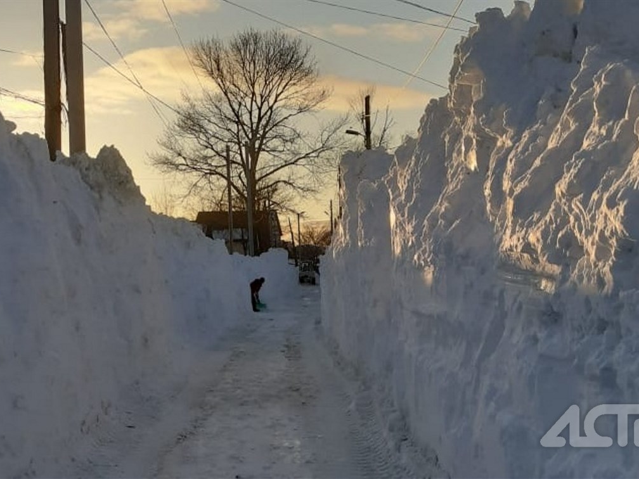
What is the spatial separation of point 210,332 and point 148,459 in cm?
1124

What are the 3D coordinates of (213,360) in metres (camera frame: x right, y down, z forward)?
(-2.06, 2.37, 14.75)

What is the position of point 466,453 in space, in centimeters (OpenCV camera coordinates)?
(107, 156, 544)

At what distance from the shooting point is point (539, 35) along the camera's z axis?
657 cm

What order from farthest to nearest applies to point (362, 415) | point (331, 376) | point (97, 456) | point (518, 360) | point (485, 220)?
1. point (331, 376)
2. point (362, 415)
3. point (97, 456)
4. point (485, 220)
5. point (518, 360)

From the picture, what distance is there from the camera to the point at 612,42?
19.5ft

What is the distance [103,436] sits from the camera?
27.9 ft

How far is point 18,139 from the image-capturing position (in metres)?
8.48

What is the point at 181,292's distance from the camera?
18.2m

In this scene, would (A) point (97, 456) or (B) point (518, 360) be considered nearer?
(B) point (518, 360)

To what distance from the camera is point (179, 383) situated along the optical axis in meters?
12.1

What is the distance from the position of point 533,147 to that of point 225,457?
171 inches

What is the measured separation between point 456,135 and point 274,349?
31.8ft

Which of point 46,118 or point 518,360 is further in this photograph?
point 46,118

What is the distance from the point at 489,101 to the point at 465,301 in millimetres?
1793

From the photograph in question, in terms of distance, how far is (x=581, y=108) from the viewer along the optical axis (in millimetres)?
4819

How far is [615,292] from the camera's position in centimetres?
373

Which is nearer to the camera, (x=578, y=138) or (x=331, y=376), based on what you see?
(x=578, y=138)

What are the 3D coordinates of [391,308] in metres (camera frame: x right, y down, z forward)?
(1.01, 0.97, 10.52)

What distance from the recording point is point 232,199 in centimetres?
4486

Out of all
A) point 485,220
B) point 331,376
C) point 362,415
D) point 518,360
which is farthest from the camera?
point 331,376

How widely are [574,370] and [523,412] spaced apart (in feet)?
1.94

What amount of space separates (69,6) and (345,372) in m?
8.30
